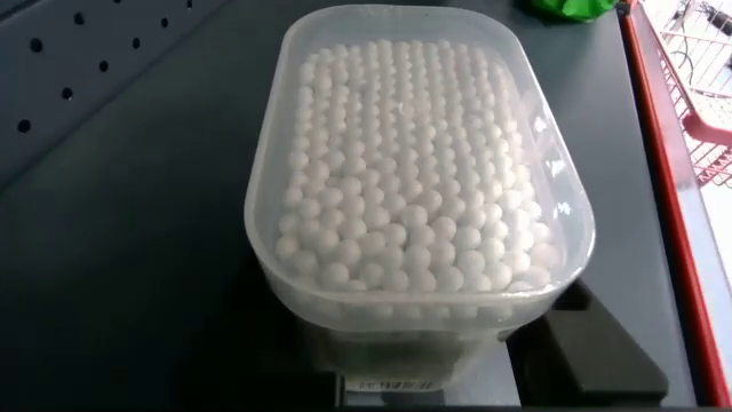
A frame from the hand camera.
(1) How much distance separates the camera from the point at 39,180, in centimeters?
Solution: About 16.0 centimeters
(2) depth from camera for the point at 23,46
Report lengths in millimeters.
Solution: About 152 millimeters
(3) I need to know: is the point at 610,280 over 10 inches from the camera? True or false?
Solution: False
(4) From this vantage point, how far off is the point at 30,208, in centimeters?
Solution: About 15.3 centimeters
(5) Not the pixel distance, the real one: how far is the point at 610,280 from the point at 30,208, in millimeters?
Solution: About 239 millimeters
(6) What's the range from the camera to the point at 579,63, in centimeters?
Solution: About 25.1 centimeters
